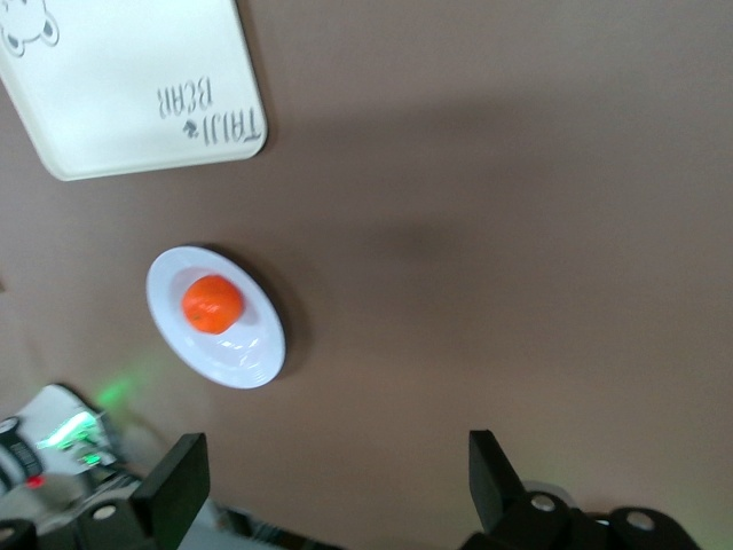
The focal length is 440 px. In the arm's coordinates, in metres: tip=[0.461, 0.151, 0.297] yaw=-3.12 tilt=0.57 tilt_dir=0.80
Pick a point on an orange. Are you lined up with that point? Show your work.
Orange: pixel (212, 304)
Where the gripper would land: (490, 195)
Gap right in the image ≈ -0.308 m
Gap up in the image ≈ -0.161 m
Image right, in the arm's axes = (cos(yaw), sin(yaw)) = (cos(-3.12), sin(-3.12)) = (-1.000, -0.022)
Image up, in the arm's axes = (-sin(yaw), cos(yaw)) = (0.022, -1.000)
Move = gap right × image right + gap up × image up = -0.308 × (-1.000, -0.022) + (-0.161) × (0.022, -1.000) = (0.304, 0.168) m
New position = tip + move = (0.461, 0.151) + (0.304, 0.168) = (0.765, 0.319) m
Length of the move = √(0.304² + 0.168²) = 0.347 m
Lined up (within 0.02 m)? 0.347 ≥ 0.02, so no
